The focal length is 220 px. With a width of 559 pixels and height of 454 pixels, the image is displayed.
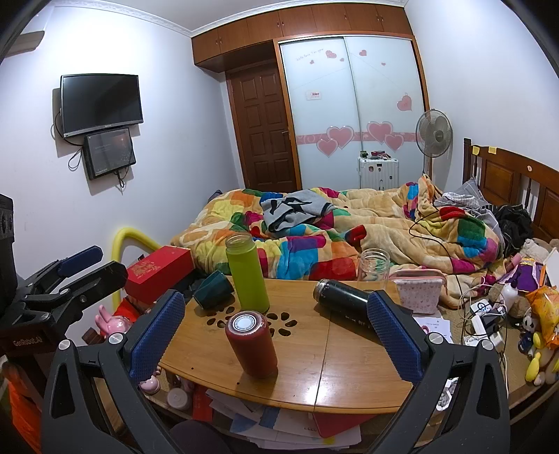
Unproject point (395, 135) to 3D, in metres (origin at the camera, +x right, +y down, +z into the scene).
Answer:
(1.267, -1.013, 1.848)

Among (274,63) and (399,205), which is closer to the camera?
(399,205)

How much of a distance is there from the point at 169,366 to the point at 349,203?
1167mm

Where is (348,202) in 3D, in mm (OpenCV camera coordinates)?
(437, -172, 1212)

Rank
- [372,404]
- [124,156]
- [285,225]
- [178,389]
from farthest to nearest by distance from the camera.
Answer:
[124,156]
[285,225]
[178,389]
[372,404]

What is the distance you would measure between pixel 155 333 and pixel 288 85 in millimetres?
2455

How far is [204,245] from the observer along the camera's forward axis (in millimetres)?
836

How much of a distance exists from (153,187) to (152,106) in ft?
2.462

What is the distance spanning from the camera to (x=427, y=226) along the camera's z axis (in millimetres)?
762

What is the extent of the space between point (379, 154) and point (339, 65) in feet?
3.454

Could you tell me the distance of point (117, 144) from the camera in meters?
1.113

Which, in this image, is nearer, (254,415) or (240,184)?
(254,415)

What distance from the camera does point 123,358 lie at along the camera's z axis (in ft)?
0.201

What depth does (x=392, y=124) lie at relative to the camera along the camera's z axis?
1805mm

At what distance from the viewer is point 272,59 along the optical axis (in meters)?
2.221

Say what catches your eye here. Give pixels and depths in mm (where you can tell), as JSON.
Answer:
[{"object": "bed", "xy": [384, 224]}, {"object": "dark teal cup", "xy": [213, 290], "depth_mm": 481}]

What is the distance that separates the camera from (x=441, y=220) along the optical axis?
27.22 inches

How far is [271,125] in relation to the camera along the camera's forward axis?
2.697 meters
